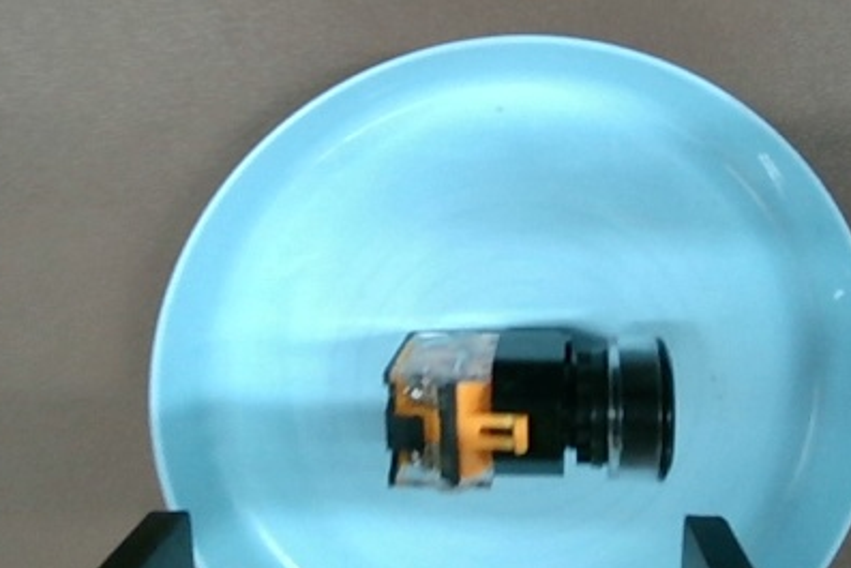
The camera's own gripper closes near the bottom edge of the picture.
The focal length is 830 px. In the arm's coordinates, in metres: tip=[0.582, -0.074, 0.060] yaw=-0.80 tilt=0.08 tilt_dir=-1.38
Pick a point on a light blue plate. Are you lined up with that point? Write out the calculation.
Light blue plate: at (489, 183)
Going straight down, the gripper lands at: (436, 501)
Gap right in the picture ≈ 0.016 m
Gap up in the picture ≈ 0.071 m
Picture right, in the arm's axes = (cos(yaw), sin(yaw)) = (cos(-0.80), sin(-0.80)) = (0.697, -0.717)
Picture up, in the arm's axes = (-sin(yaw), cos(yaw)) = (0.717, 0.697)
Move = gap right * picture right + gap up * picture up = 0.016 * (0.697, -0.717) + 0.071 * (0.717, 0.697) = (0.062, 0.038) m
Target = tip + move = (0.582, -0.074) + (0.062, 0.038) = (0.644, -0.036) m
Length of the move = sqrt(0.062^2 + 0.038^2) = 0.073 m
Lined up (within 0.02 m)? 0.073 >= 0.02, so no
